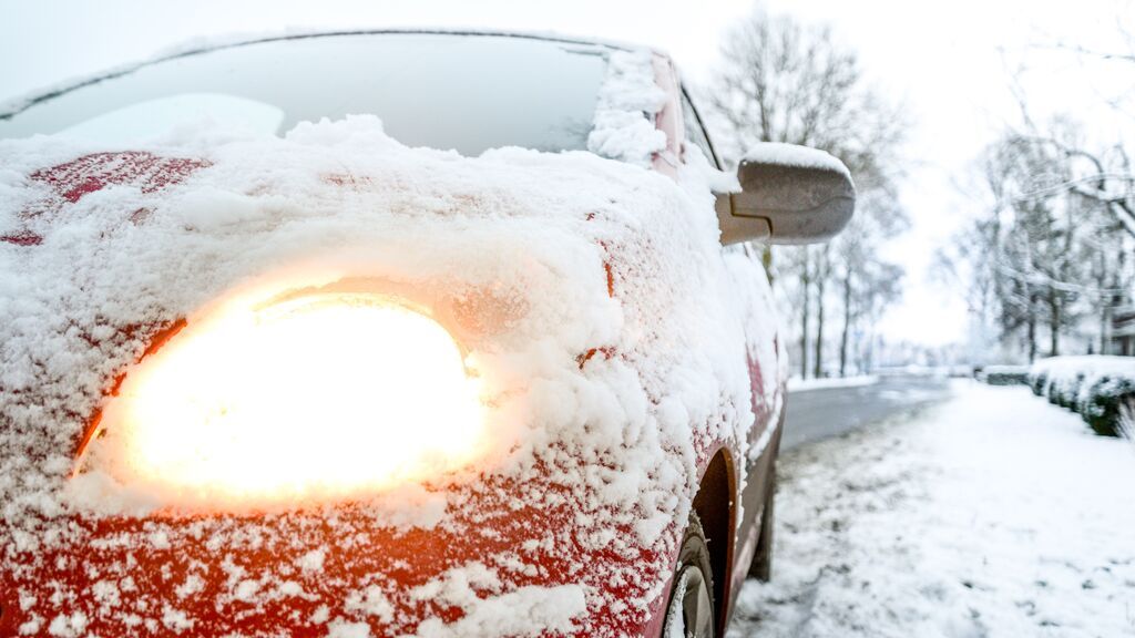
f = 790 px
What's the minimum gripper opening that fits around the car side mirror? (in cm) Round it. Say it as you would aloud.
Answer: Twenty-five centimetres.
Which is nearer in depth, the car side mirror or the headlight lens?
Answer: The headlight lens.
Distance of the headlight lens seen at <297, 405> relative to the car side mirror seen at <787, 196>? (in cm) Round it. Say it as you would aloud.
Answer: Ninety-six centimetres.
